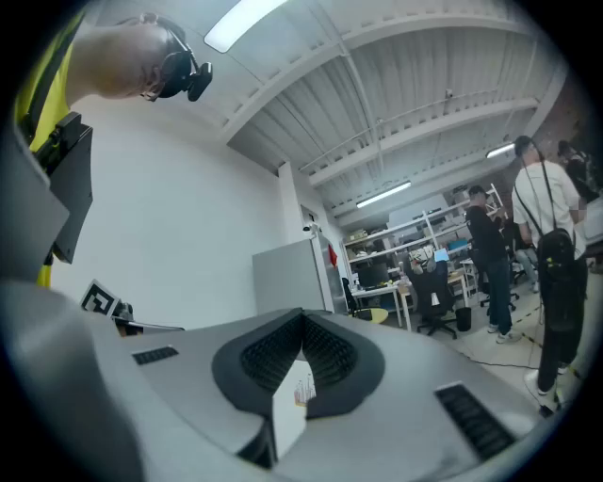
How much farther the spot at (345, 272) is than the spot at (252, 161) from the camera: 5.0 ft.
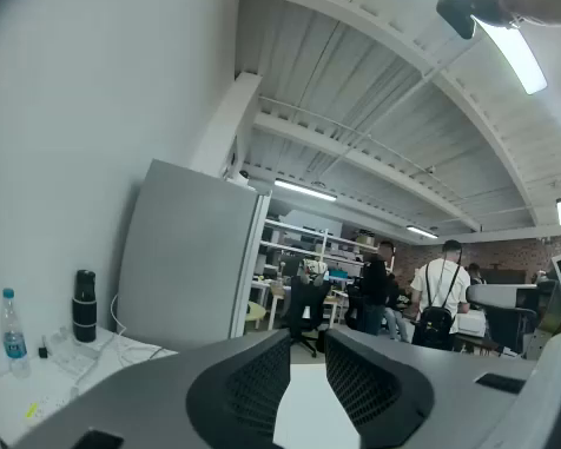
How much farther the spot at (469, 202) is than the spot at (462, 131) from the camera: 3.5 ft.
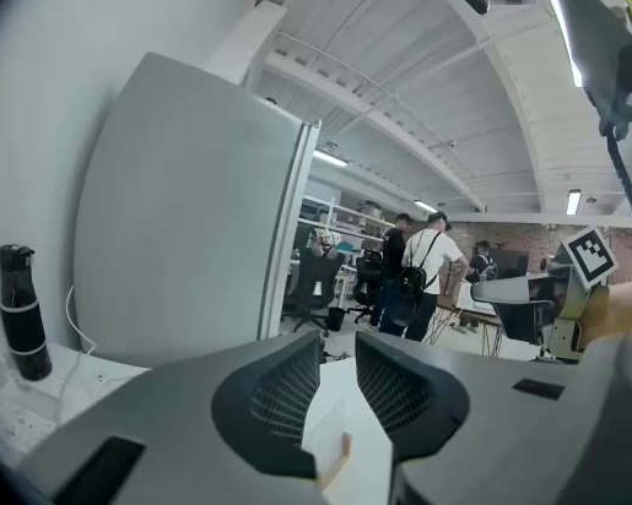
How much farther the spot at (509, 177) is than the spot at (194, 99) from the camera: 5.7 ft.
